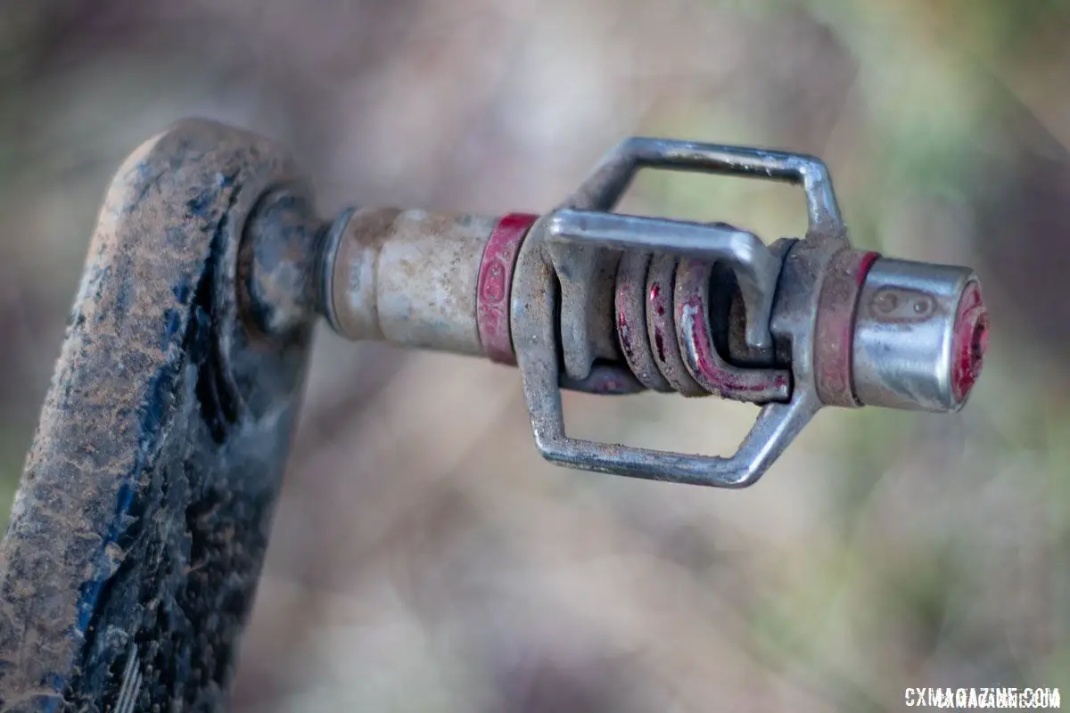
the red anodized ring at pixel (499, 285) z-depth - 230 mm
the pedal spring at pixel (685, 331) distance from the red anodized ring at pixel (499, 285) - 29 mm
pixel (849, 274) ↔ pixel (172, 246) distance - 94 mm
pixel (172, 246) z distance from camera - 235 mm
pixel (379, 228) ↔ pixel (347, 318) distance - 14 mm
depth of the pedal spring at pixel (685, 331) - 215 mm
